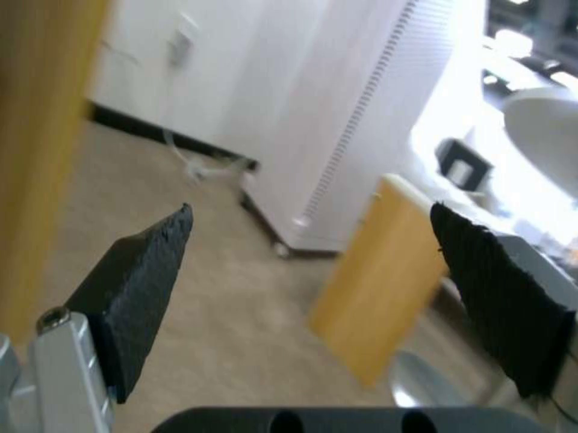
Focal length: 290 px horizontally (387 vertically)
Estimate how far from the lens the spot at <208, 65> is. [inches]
46.6 in, roughly.
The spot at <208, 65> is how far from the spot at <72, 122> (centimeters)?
Estimated: 94.6 cm.
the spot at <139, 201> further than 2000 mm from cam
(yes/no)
No.
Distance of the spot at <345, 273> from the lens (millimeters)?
820 mm, roughly.
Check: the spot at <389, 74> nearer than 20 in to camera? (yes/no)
No.
